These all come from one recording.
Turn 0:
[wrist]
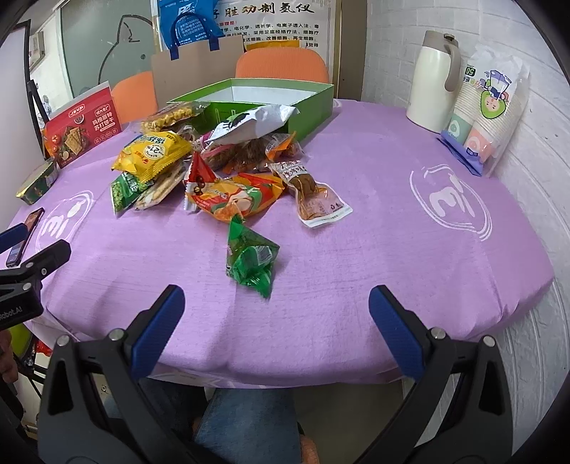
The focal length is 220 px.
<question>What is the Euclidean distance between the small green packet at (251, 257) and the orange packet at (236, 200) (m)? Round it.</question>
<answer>0.06 meters.</answer>
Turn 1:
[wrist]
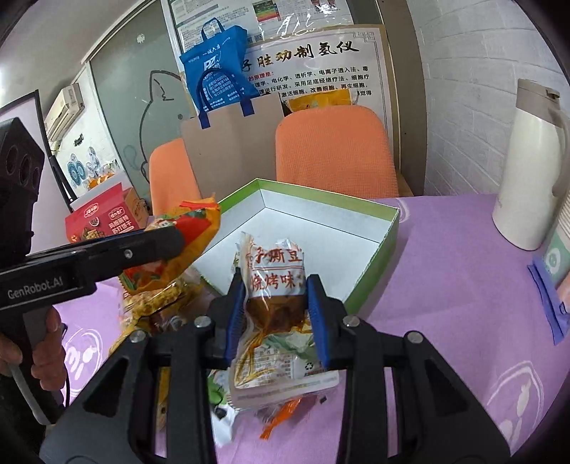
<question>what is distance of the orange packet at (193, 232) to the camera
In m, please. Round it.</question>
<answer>0.13 meters.</answer>
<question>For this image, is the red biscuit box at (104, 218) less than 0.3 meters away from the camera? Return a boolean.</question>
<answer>False</answer>
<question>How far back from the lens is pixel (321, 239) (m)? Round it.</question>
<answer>0.34 meters.</answer>
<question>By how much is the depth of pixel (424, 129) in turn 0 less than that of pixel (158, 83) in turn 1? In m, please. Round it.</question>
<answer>0.53 meters.</answer>
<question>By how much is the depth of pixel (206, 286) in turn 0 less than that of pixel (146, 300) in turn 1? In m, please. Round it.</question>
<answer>0.04 meters.</answer>
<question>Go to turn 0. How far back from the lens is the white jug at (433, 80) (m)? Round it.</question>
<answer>0.31 meters.</answer>
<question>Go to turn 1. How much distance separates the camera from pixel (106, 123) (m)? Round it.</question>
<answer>1.14 meters.</answer>
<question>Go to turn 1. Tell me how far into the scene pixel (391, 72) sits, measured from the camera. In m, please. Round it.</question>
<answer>0.64 meters.</answer>
